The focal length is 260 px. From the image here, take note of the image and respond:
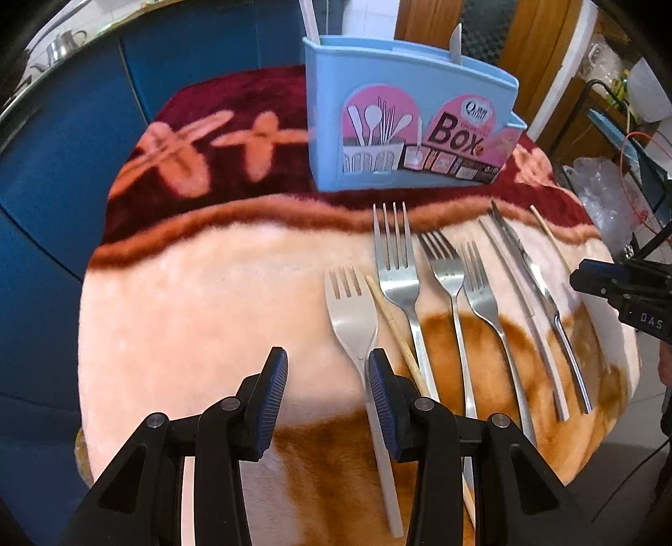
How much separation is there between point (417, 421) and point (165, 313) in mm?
150

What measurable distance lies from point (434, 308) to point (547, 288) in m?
0.117

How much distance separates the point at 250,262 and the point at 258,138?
139 millimetres

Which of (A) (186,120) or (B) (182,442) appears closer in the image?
(B) (182,442)

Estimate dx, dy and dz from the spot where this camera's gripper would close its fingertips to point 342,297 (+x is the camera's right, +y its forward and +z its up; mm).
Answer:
(7, 15, 29)

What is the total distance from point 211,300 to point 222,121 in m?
0.212

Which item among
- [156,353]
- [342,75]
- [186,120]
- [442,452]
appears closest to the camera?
[442,452]

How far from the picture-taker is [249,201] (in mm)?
176

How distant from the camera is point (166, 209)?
17.4 cm

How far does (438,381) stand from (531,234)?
6.67 inches

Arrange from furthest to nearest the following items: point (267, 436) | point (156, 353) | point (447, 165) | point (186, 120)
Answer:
point (186, 120), point (447, 165), point (156, 353), point (267, 436)

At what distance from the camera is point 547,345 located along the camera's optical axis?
13.6 centimetres

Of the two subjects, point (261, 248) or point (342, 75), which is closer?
point (342, 75)

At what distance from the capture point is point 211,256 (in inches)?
6.09

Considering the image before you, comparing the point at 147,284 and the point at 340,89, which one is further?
the point at 147,284

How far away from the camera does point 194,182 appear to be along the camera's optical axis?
7.38 inches

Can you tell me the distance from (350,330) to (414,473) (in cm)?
9.1

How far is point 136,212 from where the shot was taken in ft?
0.568

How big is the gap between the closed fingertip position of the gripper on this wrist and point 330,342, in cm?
1.0

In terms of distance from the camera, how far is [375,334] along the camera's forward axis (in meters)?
0.138

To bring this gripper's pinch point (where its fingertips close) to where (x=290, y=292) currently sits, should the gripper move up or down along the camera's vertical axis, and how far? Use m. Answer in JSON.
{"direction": "up", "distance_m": 0.032}

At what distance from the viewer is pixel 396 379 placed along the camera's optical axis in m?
0.092

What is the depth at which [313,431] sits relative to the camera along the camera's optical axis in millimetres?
120

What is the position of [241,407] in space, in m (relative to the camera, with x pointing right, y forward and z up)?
(-0.029, 0.074, -0.039)

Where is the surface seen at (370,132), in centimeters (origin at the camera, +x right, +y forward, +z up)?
(2.6, 14.3, 9.9)

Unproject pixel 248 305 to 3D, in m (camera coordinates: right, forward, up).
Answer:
(-0.047, 0.144, -0.010)

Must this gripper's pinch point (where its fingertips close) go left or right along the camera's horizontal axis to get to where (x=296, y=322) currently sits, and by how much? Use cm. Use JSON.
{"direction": "left", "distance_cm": 1.9}
